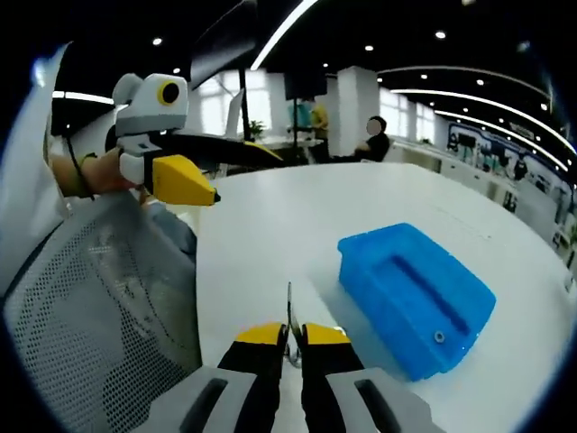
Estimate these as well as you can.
**Question:** So how far away from us is the surface at <334, 78> in this picture?
**Answer:** 343 centimetres

**Question:** Quick one: depth of the surface at <130, 240>?
**Answer:** 15 centimetres

**Question:** Distance from the surface at <444, 186> to the surface at <334, 78>?
**Answer:** 453 centimetres

**Question:** Depth to the surface at <444, 186>, please.
**Answer:** 60 centimetres

**Question:** Hey, which is nearer the camera, the surface at <398, 149> or the surface at <430, 308>?
**Answer:** the surface at <430, 308>

**Question:** Need the closer of the surface at <393, 150> and the surface at <362, 144> to the camera.
**Answer:** the surface at <362, 144>

**Question:** Distance, the surface at <362, 144> to the surface at <393, 150>?
**Answer:** 90 centimetres

**Question:** what's the real distance the surface at <430, 308> to the surface at <398, 149>
**Answer:** 292 centimetres

